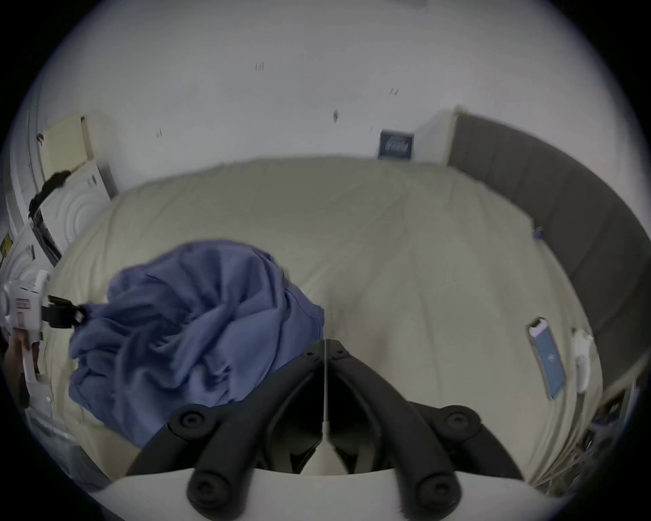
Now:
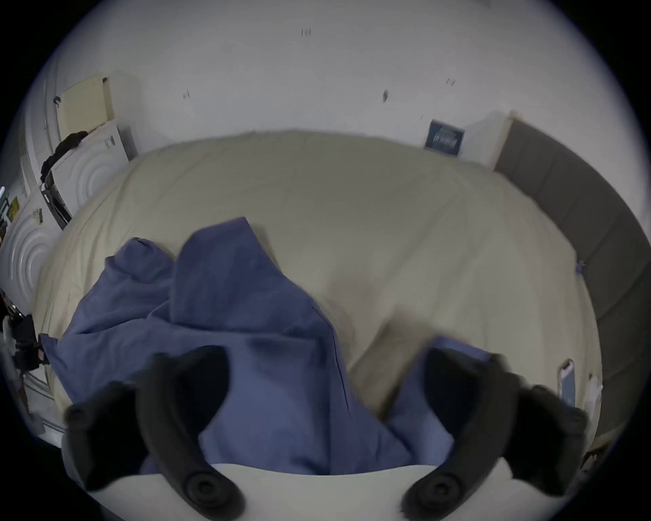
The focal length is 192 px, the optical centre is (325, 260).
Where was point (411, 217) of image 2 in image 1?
[350, 219]
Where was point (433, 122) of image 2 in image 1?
[383, 132]
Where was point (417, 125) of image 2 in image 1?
[368, 137]
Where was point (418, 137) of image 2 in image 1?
[371, 148]
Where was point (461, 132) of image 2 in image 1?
[410, 136]
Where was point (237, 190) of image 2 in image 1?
[210, 217]
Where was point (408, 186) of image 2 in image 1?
[352, 194]
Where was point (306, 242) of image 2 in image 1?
[263, 249]
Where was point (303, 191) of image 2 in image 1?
[262, 212]
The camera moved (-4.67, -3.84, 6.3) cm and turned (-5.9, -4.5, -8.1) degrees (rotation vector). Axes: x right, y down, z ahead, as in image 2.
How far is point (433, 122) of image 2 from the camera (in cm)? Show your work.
In image 1: (383, 132)
Lens distortion: too large to triangulate
Depth ≈ 60.8 cm
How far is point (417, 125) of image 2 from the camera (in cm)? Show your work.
In image 1: (368, 137)
Lens distortion: too large to triangulate
Depth ≈ 63.9 cm
